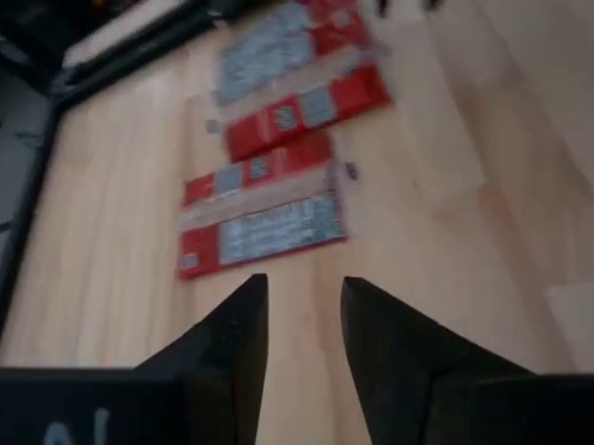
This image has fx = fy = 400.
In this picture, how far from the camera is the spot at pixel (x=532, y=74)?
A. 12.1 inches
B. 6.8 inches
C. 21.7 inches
A
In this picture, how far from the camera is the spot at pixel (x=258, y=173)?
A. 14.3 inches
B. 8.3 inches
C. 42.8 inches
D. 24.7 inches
A
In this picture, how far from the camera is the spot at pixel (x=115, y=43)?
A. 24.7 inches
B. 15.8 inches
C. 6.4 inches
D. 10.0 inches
A
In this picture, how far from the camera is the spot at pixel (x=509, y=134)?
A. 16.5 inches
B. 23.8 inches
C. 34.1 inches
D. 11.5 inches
D
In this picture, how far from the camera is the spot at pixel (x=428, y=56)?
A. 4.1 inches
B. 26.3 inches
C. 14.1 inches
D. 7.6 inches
C
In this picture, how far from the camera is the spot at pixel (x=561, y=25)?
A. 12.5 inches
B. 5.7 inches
A
